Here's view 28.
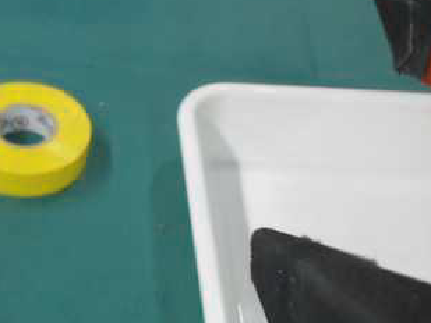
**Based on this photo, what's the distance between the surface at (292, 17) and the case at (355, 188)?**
approximately 162 millimeters

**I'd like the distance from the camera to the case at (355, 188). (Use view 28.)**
approximately 529 millimeters

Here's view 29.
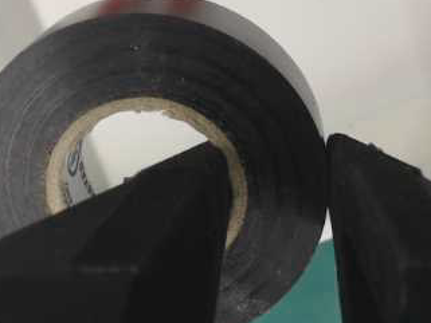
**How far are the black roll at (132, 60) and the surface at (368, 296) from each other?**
approximately 54 millimeters

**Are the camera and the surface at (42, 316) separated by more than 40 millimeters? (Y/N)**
Y

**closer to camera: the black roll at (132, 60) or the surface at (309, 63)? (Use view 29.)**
the black roll at (132, 60)

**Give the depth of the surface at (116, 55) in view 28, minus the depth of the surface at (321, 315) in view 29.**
219 millimeters

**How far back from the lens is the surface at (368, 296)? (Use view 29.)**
approximately 127 millimeters

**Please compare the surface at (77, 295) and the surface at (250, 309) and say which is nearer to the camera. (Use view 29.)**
the surface at (77, 295)

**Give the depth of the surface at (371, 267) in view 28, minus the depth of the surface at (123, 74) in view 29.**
-21 millimeters

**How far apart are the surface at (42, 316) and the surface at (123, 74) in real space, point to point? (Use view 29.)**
approximately 69 millimeters

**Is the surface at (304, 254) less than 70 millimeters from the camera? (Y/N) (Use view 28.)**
N

